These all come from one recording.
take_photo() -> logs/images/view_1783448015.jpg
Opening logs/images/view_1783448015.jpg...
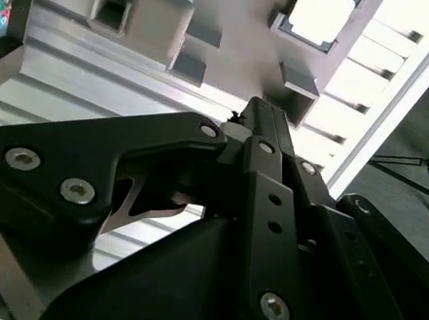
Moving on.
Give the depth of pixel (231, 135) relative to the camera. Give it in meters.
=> 0.13 meters
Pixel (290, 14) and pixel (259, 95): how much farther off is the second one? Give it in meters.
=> 0.06 meters
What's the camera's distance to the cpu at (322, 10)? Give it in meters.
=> 0.30 meters
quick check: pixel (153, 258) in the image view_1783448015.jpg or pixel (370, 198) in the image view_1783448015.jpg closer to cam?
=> pixel (153, 258) in the image view_1783448015.jpg
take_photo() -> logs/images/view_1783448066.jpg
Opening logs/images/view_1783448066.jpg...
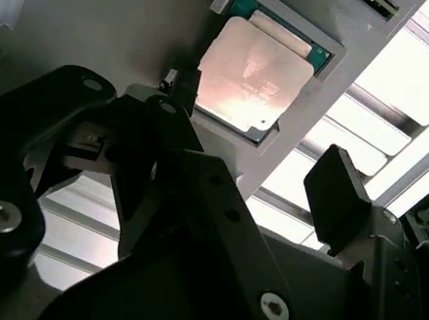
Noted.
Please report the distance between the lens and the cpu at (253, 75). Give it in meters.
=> 0.16 meters
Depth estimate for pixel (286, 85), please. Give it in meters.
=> 0.16 meters
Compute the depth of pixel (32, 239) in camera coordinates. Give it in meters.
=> 0.06 meters
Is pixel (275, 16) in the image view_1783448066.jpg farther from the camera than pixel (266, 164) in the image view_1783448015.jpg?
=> yes
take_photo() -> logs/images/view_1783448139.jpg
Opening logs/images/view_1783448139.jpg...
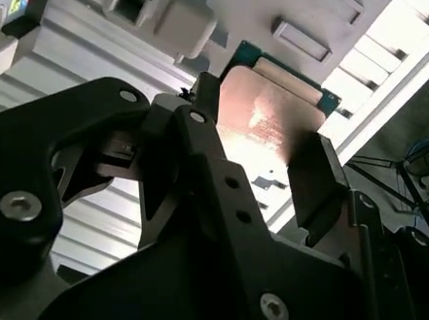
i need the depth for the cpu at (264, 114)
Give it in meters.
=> 0.14 meters
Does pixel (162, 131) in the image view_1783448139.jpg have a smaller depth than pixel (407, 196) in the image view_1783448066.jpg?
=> yes
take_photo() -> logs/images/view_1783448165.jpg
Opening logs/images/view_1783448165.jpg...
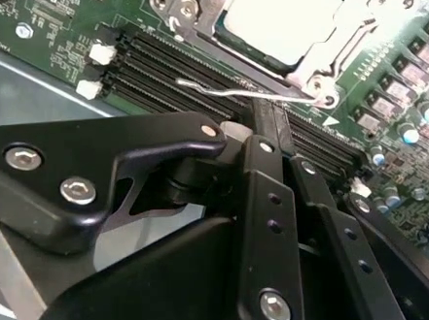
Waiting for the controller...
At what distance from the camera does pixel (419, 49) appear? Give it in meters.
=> 0.17 meters
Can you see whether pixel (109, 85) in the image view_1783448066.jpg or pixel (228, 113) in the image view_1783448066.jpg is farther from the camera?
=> pixel (228, 113) in the image view_1783448066.jpg
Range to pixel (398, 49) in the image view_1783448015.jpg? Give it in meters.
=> 0.33 meters
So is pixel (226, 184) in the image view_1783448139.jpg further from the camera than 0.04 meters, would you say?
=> yes
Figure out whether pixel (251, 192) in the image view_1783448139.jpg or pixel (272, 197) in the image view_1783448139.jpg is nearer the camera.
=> pixel (251, 192) in the image view_1783448139.jpg
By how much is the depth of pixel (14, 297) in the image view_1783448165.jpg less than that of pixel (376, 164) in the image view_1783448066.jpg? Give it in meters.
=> 0.14 meters
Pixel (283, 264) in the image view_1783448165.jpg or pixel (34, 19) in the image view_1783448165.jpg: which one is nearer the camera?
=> pixel (283, 264) in the image view_1783448165.jpg
